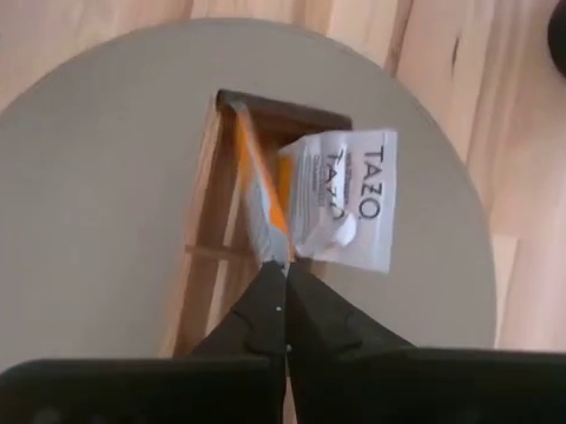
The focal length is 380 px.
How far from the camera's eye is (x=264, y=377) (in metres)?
0.04

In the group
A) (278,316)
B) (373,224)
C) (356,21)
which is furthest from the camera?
(356,21)

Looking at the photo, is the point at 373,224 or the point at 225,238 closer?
the point at 373,224

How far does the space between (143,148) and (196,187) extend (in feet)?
0.23

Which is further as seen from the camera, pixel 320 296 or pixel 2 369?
pixel 2 369

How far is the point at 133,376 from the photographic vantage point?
0.03m

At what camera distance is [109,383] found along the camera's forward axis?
33 millimetres

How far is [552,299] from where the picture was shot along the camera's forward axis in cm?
28.7

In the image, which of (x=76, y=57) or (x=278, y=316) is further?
(x=76, y=57)

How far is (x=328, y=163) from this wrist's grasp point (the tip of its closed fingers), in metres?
0.09

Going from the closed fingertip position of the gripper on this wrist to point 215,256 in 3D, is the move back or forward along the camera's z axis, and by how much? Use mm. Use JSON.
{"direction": "forward", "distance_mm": 92}

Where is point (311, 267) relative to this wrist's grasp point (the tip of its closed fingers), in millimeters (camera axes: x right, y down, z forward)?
(16, 11, 100)

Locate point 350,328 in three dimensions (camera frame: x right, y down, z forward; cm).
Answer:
(1.2, 2.1, 6.9)

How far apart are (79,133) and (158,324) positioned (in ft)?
0.45

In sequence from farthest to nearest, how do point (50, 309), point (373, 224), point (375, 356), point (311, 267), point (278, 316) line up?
point (50, 309)
point (311, 267)
point (373, 224)
point (278, 316)
point (375, 356)

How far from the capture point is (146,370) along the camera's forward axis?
0.03 meters

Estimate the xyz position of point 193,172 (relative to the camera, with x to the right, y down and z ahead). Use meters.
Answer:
(-0.059, -0.026, 0.250)

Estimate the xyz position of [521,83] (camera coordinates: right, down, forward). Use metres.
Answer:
(0.167, -0.091, 0.286)

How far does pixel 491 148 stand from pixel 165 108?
0.743 ft

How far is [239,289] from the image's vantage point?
0.800ft

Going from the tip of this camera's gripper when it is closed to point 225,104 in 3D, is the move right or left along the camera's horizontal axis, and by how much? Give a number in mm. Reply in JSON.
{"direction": "left", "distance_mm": 28}

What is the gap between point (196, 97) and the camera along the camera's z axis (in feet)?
0.82

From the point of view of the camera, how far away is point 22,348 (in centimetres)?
23.2

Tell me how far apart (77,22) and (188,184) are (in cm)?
13.1

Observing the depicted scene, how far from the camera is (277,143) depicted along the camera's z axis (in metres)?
0.23

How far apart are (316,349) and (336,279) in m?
0.20

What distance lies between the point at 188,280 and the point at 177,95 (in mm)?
126
